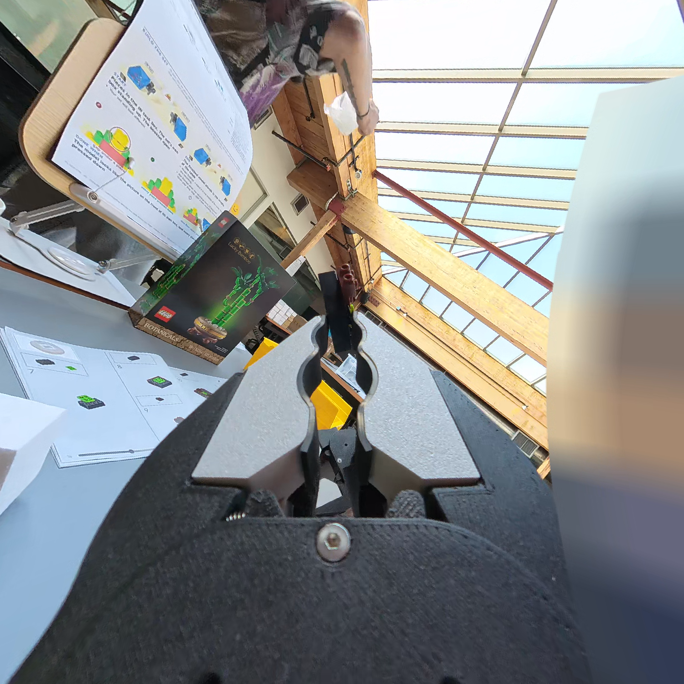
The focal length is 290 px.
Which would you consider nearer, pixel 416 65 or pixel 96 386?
pixel 96 386

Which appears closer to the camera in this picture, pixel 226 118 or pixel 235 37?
pixel 226 118

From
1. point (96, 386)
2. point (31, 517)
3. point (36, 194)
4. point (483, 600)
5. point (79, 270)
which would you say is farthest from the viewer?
point (36, 194)

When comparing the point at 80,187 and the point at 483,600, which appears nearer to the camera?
the point at 483,600

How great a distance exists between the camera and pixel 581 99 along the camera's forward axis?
3.680m

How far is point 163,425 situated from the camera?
1.101ft

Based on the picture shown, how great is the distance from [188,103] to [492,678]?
685 millimetres

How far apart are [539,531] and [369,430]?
0.127 ft

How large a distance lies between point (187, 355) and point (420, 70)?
16.559 ft

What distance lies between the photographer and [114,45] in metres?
0.375

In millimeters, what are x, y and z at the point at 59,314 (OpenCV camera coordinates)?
(-365, -35, 371)

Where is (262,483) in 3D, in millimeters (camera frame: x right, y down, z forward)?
(-18, 32, 65)

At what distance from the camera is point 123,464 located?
257mm

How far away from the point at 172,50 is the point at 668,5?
16.324ft

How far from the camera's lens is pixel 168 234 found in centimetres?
52.0

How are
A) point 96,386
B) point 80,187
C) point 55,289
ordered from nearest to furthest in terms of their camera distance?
1. point 96,386
2. point 80,187
3. point 55,289

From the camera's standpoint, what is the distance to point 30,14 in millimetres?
2720

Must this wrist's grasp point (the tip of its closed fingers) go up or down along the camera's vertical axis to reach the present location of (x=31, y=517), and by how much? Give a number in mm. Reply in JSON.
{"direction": "down", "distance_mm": 123}

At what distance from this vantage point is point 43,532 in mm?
176

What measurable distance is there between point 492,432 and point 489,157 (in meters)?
6.134

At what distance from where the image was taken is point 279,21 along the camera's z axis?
63.5 cm

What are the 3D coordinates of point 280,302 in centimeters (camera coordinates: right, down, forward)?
(-78.7, -50.2, 369.6)

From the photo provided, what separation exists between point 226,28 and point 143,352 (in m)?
0.736

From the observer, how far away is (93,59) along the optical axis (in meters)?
0.361

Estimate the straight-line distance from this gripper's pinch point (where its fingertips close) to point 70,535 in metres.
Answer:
0.225

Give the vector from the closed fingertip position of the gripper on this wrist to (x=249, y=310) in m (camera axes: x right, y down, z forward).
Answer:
(-0.198, -0.054, 0.467)

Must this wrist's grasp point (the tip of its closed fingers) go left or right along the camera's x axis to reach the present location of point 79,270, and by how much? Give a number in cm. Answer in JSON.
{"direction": "left", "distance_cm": 45.3}
